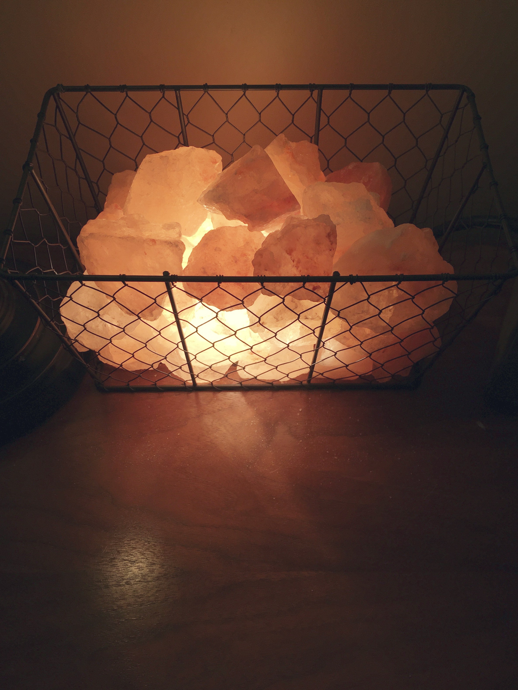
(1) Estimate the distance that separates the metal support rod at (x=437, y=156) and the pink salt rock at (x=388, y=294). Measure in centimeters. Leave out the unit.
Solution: 10.9
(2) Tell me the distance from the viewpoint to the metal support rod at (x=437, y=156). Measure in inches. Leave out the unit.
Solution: 11.6
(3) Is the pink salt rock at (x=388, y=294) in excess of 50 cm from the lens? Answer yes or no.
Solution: No
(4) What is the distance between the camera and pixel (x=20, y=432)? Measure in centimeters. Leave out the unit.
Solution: 26.9
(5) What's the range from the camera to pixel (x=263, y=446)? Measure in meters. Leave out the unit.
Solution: 0.264
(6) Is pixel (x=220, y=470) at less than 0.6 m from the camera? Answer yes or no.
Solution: Yes
